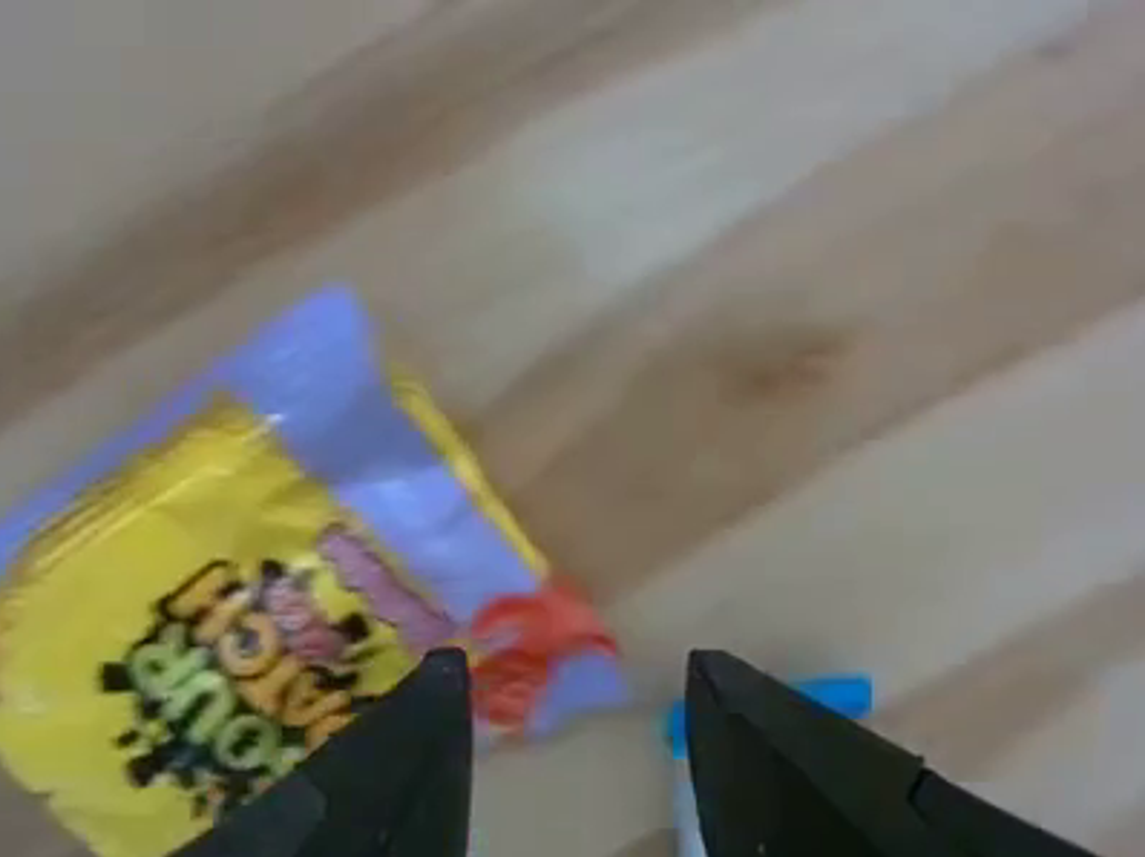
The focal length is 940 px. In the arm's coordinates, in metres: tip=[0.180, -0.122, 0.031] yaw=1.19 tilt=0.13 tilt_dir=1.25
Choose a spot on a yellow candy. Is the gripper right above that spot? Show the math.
Yellow candy: at (188, 648)
Where the gripper would land: (534, 577)
Offset right in the picture ≈ -0.051 m
Offset up in the picture ≈ -0.005 m
Picture right, in the arm's axes = (cos(yaw), sin(yaw)) = (cos(1.19), sin(1.19)) = (0.372, 0.928)
Picture up, in the arm's axes = (-sin(yaw), cos(yaw)) = (-0.928, 0.372)
Move = offset right × picture right + offset up × picture up = -0.051 × (0.372, 0.928) + (-0.005) × (-0.928, 0.372) = (-0.014, -0.049) m
New position = tip + move = (0.180, -0.122) + (-0.014, -0.049) = (0.166, -0.171) m
Length of the move = √((-0.014)² + (-0.049)²) = 0.051 m
Lined up (within 0.02 m)? 0.051 ≥ 0.02, so no
